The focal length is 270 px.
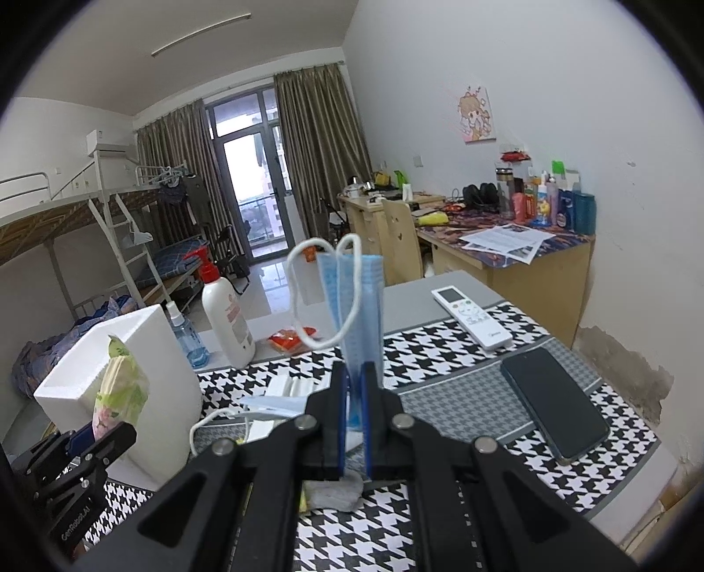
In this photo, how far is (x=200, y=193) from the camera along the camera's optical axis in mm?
3023

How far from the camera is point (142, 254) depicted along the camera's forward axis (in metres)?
1.631

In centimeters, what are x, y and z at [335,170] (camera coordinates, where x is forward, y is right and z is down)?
(344.7, -22.7, -179.7)

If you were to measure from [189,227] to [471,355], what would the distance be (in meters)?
4.083

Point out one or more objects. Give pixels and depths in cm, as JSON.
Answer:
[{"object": "remote control", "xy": [471, 313], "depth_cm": 38.9}, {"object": "folded blue face mask", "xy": [361, 300], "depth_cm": 10.7}, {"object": "dark phone", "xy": [554, 400], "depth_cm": 21.8}]

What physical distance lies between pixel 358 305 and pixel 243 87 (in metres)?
4.332

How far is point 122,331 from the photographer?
26.6 cm

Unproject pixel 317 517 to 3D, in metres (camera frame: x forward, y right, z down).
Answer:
(0.182, -0.031, 0.194)

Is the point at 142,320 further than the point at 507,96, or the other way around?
the point at 507,96

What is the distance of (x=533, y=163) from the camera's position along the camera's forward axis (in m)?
0.861

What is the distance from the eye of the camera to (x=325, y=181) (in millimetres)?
3489

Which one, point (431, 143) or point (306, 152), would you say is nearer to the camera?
point (431, 143)

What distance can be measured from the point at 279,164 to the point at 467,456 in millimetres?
4075

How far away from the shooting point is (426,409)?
0.276 meters

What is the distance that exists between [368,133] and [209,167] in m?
2.238

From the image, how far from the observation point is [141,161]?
2753mm

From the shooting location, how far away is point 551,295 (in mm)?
713

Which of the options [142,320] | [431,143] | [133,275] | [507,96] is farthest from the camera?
[133,275]
